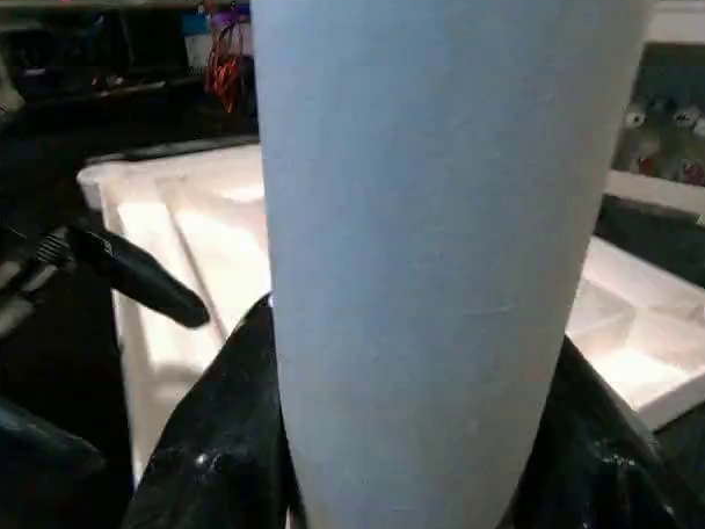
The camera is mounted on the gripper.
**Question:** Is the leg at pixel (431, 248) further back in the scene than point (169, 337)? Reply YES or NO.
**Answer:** NO.

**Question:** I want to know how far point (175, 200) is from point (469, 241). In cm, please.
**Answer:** 43.5 centimeters.

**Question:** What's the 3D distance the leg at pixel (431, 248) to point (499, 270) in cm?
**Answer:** 0.8 centimeters.

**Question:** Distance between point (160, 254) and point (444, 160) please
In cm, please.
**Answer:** 35.0 centimeters.

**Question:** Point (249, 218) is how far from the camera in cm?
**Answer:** 41.0 centimeters.

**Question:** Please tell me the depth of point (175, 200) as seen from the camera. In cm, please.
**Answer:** 44.0 centimeters.

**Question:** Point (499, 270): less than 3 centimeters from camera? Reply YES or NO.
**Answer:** NO.

